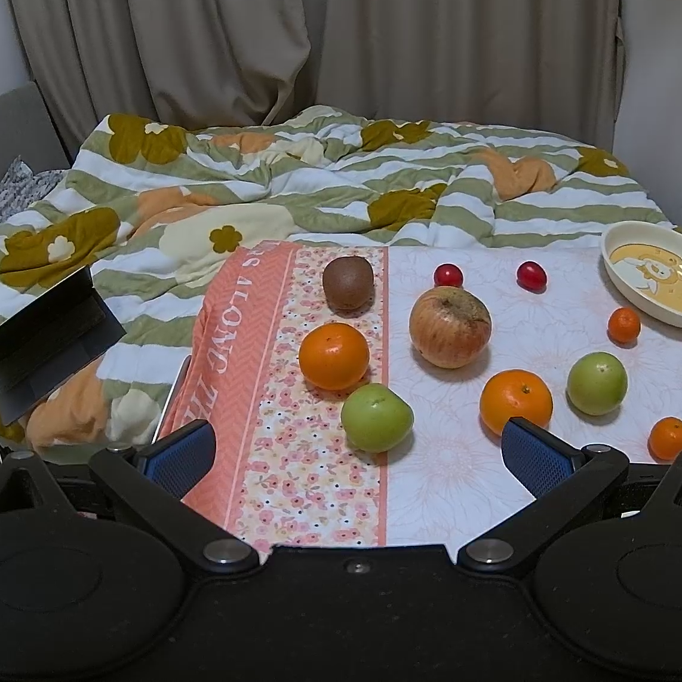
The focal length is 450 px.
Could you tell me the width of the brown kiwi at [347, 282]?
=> Close to 2.0 inches.
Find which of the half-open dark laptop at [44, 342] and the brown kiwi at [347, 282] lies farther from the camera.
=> The half-open dark laptop.
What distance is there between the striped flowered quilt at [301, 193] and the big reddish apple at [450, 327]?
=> My estimate is 31.0 inches.
